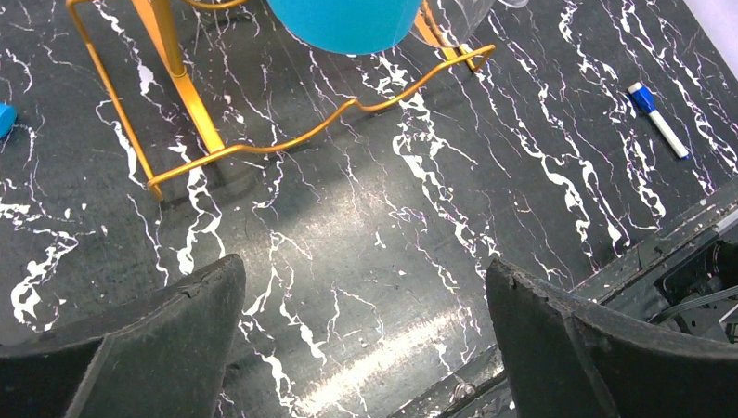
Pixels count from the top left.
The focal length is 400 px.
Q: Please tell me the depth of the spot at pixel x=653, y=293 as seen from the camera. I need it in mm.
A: Around 429 millimeters.
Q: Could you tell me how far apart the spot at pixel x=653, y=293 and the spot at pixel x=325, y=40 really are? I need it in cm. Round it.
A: It comes to 44 centimeters.
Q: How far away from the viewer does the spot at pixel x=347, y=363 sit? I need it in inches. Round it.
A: The spot at pixel x=347, y=363 sits about 13 inches away.
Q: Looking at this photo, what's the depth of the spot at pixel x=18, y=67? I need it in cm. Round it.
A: Estimated at 32 centimeters.
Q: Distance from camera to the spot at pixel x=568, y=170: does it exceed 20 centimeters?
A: yes
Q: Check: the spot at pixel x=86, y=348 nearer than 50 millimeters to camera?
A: no
